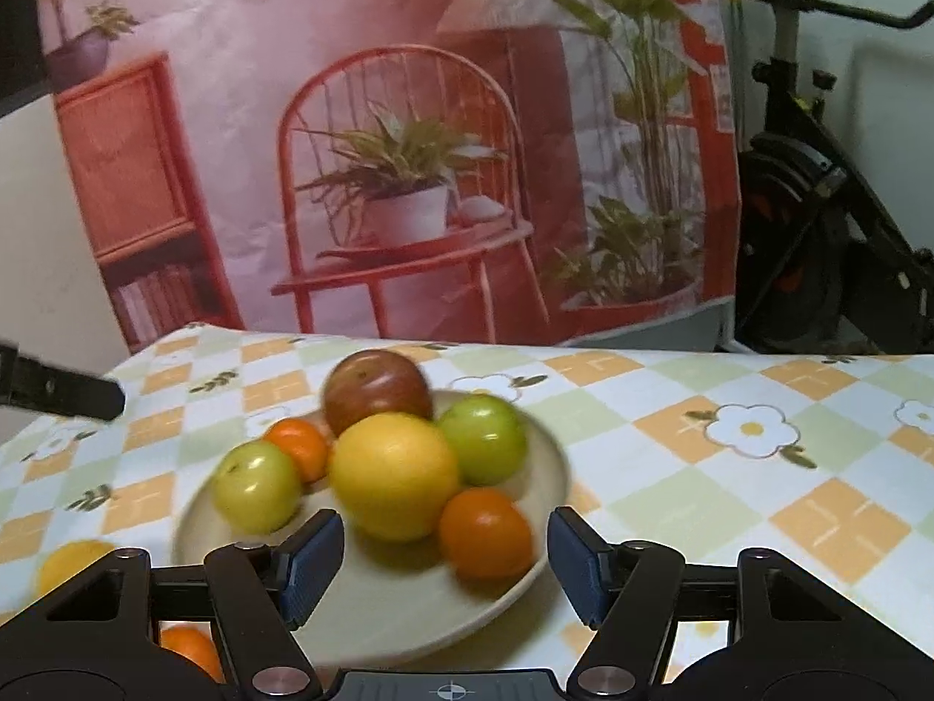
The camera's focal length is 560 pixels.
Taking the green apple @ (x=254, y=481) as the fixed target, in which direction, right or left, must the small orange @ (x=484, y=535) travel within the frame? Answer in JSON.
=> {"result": "left"}
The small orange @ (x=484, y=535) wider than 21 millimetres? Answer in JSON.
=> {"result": true}
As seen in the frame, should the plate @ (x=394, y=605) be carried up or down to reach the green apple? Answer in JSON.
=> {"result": "up"}
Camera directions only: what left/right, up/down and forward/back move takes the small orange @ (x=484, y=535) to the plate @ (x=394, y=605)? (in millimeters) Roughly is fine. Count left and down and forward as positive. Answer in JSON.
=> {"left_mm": 37, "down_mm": 35, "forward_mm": 13}
